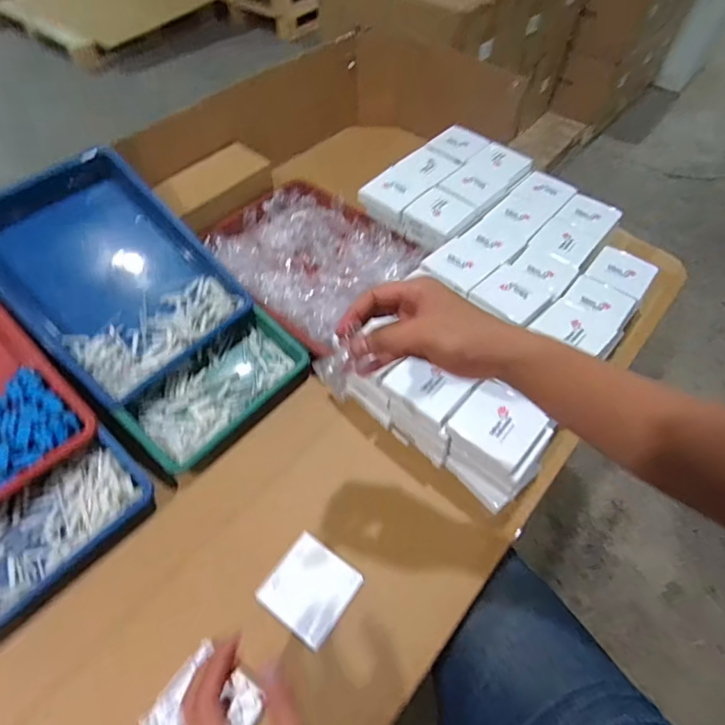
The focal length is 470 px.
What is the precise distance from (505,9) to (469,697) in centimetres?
177.4

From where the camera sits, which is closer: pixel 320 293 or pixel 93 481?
pixel 93 481

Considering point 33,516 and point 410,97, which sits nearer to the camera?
point 33,516

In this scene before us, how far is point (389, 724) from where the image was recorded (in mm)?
452

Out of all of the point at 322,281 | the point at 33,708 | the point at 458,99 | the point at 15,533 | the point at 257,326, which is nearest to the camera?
the point at 33,708

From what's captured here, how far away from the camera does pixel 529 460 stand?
20.35 inches

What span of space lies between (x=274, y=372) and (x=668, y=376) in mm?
1597

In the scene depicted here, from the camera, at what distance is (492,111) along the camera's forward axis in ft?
3.022

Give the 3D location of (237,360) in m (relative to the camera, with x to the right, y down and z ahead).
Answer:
(-0.179, -0.002, 0.676)

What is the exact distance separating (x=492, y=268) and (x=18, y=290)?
627 mm

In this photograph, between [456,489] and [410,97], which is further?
[410,97]

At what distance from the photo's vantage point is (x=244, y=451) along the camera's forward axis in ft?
2.012

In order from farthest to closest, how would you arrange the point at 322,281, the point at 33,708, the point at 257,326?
the point at 322,281 > the point at 257,326 > the point at 33,708

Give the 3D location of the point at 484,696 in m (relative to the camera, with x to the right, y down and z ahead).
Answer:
(0.123, 0.337, 0.475)

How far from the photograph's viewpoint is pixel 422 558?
0.553 metres

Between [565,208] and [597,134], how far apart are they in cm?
184.4

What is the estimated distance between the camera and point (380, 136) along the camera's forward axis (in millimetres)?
1104

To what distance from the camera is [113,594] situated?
52.6 centimetres

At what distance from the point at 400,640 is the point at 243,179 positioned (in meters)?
0.720

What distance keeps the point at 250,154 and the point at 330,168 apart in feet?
1.337

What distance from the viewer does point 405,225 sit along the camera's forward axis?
2.507 feet

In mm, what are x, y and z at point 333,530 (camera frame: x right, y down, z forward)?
(-34, 200, 561)

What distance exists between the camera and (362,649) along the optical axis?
0.495m
